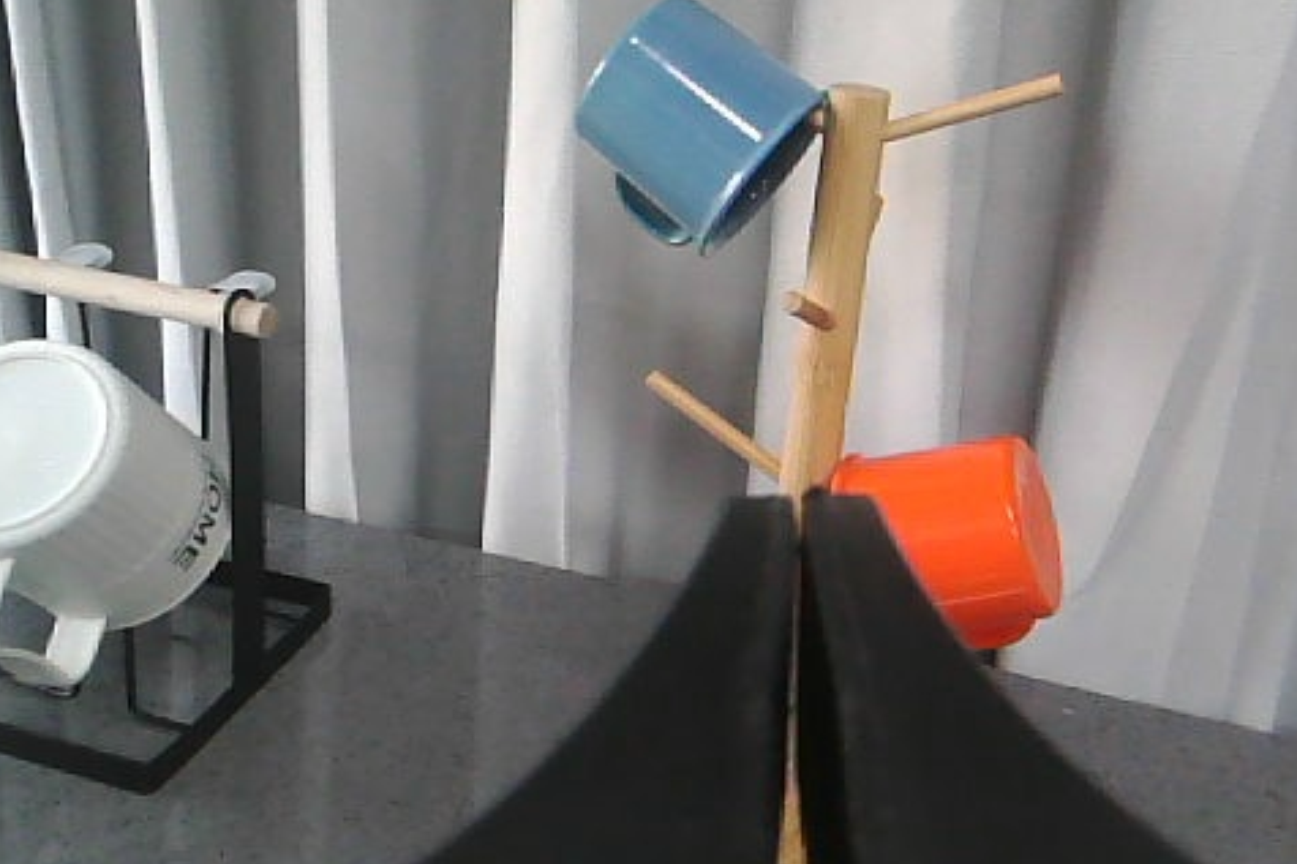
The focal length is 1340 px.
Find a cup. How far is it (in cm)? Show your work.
Pixel: (77, 497)
Endpoints: (79, 347), (79, 682)
Span in pixels = 682 − 347 = 335 px
Actual span ≈ 12.4 cm
Depth = focal length × actual span ÷ span in pixels = 1340 × 12.4 ÷ 335 = 49.6 cm
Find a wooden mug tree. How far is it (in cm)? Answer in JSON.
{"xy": [859, 129], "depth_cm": 45.9}
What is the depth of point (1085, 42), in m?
0.566
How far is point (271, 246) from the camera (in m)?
0.713
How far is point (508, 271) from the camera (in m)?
0.641
